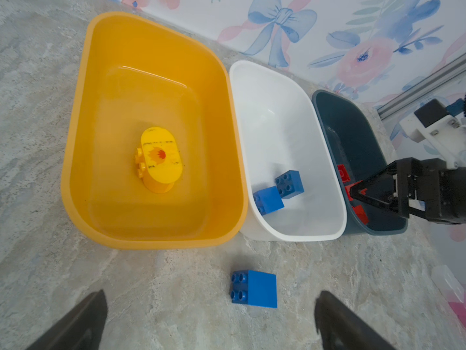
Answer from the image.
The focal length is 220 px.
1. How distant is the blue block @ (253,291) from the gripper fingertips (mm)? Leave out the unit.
155
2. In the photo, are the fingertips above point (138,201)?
no
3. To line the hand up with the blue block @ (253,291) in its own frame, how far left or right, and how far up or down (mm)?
right: 47 / down: 115
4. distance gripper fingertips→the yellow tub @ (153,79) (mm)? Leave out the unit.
290
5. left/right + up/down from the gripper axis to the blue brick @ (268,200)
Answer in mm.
right: 84 / down: 75
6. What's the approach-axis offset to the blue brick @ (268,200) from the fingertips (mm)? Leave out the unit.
196
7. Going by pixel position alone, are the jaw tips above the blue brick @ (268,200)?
no
